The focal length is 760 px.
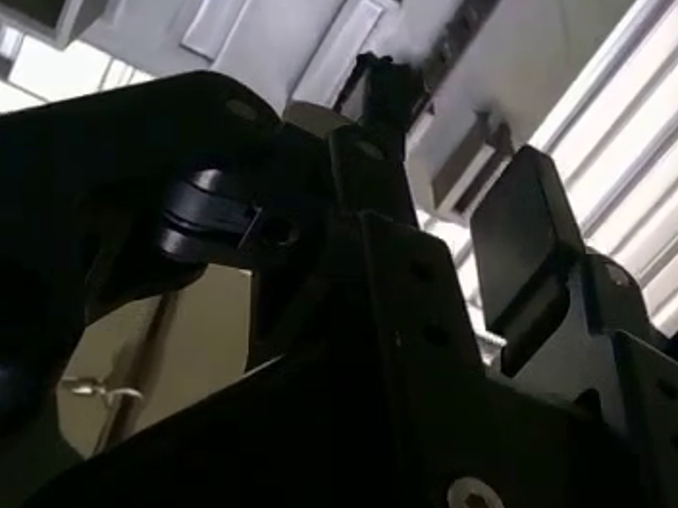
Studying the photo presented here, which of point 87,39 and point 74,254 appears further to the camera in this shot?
point 87,39

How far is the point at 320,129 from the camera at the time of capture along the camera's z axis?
0.12 m

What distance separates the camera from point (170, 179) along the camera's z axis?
96 mm

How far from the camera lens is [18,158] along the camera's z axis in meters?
0.08

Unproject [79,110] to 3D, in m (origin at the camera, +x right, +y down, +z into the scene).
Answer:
(-0.030, -0.017, 0.091)

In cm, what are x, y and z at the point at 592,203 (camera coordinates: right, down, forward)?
(10.8, -2.1, 31.6)

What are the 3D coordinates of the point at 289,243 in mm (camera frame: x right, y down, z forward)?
(-7, -2, 107)

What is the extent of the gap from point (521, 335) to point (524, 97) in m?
0.18

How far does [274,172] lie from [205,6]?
0.577 feet

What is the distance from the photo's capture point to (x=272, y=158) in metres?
0.10

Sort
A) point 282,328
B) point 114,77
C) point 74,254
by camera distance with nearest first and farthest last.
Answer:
point 74,254 < point 282,328 < point 114,77

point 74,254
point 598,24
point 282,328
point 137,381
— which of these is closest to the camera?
point 74,254

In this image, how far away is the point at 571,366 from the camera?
102 millimetres

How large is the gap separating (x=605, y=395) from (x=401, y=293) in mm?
28

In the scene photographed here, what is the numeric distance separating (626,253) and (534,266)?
22.9 cm

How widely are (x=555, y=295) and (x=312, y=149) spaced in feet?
0.14

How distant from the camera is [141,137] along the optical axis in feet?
0.30

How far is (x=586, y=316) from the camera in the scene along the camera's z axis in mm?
103

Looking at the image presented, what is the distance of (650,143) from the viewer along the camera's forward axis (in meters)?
0.30

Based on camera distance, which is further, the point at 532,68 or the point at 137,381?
the point at 137,381

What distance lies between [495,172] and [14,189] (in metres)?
0.22

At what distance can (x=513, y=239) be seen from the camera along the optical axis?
0.435ft

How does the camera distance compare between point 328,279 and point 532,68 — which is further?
point 532,68
